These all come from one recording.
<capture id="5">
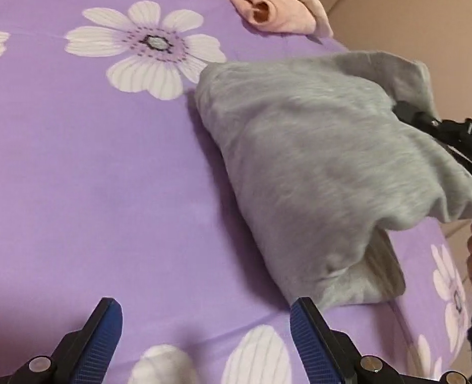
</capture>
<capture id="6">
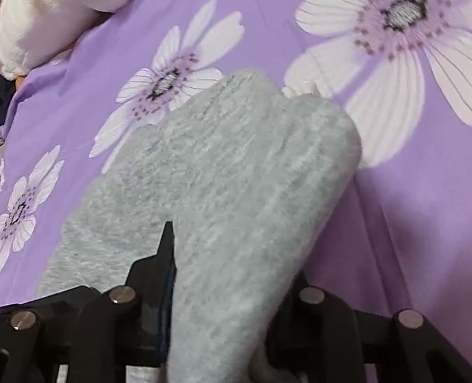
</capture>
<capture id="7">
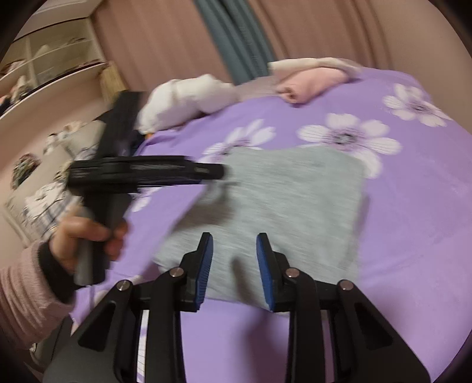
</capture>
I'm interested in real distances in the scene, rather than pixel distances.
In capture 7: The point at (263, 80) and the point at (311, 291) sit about 118.7 centimetres from each other.
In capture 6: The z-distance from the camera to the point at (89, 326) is 6.9 centimetres.
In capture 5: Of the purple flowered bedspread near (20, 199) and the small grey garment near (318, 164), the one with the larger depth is the small grey garment.
